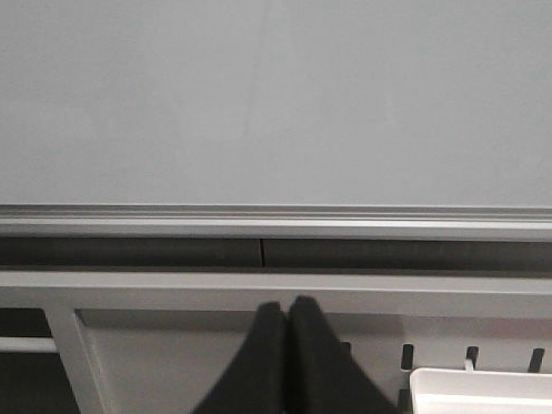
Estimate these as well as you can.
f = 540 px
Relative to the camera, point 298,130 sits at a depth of 27.4 centimeters.
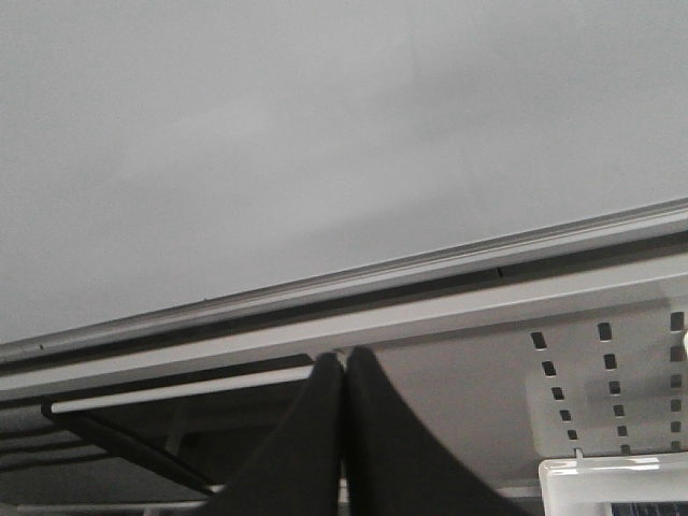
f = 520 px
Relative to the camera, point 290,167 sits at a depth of 24.3 centimeters.
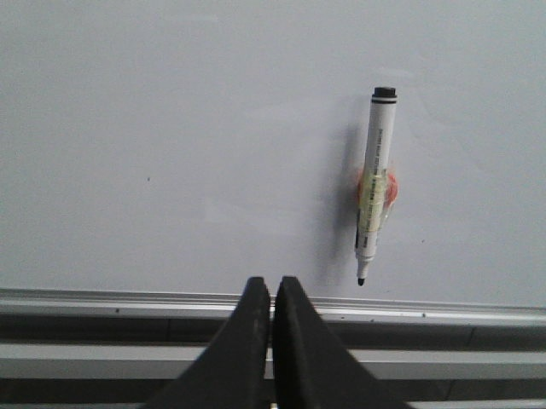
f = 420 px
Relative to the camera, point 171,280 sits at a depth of 29.8 centimeters.
